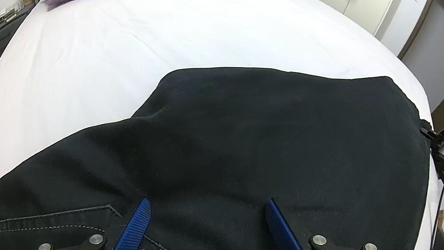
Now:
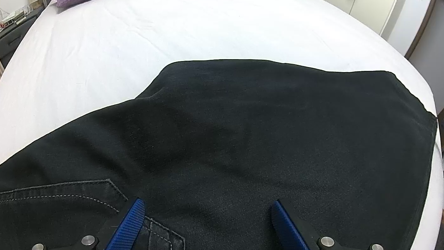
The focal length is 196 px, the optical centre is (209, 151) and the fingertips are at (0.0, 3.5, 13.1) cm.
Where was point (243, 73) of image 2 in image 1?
[249, 81]
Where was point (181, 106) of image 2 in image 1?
[186, 130]
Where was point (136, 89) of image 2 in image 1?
[132, 101]
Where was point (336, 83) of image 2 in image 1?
[341, 92]
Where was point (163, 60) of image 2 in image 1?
[161, 67]
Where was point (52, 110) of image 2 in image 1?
[41, 123]
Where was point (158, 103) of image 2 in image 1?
[161, 126]
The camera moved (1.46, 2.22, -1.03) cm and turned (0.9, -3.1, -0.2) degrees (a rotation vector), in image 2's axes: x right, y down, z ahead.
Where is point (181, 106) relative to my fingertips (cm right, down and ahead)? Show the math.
Match in image 1: (186, 130)
Lens distortion: small
Corrected for the turn = (186, 130) rotated by (-0.9, 3.1, 0.2) degrees = (197, 133)
Shift in y = 133 - 106 = 27 px
Pixels from centre = 133 - 151 = -18 px
Depth = (focal length * move down - pixels from centre * move ahead) / shift = (196 * 2.22 - (-18) * (-1.03)) / 27 = (435.12 - 18.54) / 27 = 416.58 / 27 = 15.4 cm
Right of the camera = (x - centre x) * depth / focal length = (181 - 209) * 15.4 / 196 = -2.2 cm
Down from the camera = (y - centre y) * depth / focal length = (106 - 151) * 15.4 / 196 = -3.5 cm
Offset = (right, down, depth) - fingertips = (-2.2, -3.5, 15.4) - (0.0, 3.5, 13.1) = (-2.2, -7.0, 2.3) cm
If I closed now, would that point be between the fingertips? no
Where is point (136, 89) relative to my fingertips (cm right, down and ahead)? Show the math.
Match in image 1: (132, 101)
Lens distortion: too large to triangulate
Depth by eye: about 22.6 cm
Right of the camera: about -9.2 cm
Down from the camera: about -7.8 cm
Offset = (right, down, depth) - fingertips = (-9.2, -7.8, 22.6) - (0.0, 3.5, 13.1) = (-9.2, -11.3, 9.5) cm
If I closed now, would that point be between the fingertips? no
